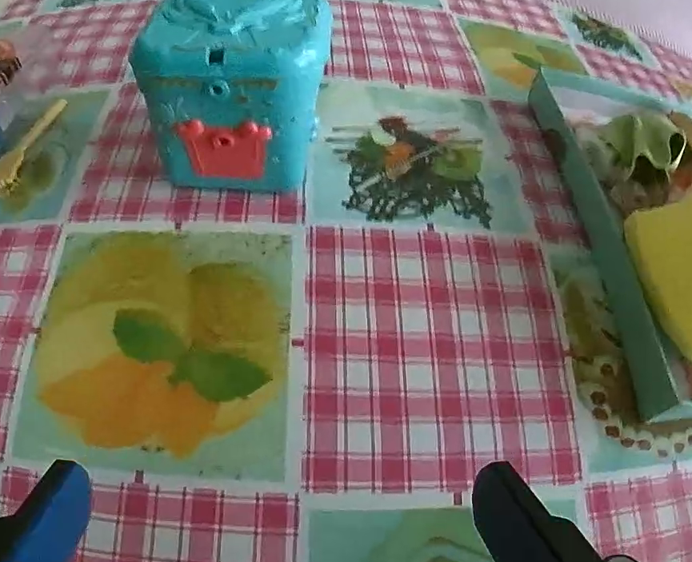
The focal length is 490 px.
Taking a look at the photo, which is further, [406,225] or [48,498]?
[406,225]

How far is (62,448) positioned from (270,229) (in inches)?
5.29

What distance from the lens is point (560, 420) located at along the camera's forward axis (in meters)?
0.196

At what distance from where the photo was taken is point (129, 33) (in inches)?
12.23

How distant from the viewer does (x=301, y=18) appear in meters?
0.183

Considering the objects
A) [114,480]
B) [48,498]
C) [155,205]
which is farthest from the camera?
[155,205]

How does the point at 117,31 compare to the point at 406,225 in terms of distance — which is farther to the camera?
the point at 117,31

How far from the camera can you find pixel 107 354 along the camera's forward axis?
18.4 centimetres

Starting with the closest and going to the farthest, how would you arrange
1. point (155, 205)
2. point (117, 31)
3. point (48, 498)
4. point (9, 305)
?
point (48, 498) → point (9, 305) → point (155, 205) → point (117, 31)

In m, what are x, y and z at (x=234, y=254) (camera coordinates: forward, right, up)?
(0.219, -0.050, 0.012)

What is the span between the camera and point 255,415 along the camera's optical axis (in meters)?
0.181

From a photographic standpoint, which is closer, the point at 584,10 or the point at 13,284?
the point at 13,284

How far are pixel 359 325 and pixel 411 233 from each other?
0.189ft

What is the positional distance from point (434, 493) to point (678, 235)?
15.5 cm

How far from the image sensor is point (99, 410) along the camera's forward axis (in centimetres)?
17.1

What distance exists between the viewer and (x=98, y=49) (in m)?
0.298

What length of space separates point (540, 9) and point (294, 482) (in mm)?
479

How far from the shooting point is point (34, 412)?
0.543 feet

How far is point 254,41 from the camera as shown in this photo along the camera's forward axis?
0.170 meters

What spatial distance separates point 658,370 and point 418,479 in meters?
0.120

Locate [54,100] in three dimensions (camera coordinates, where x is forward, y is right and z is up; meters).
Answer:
(0.269, -0.187, 0.126)

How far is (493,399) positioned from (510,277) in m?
0.064

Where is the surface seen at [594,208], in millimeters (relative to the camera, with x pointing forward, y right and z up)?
(243, 136, 42)
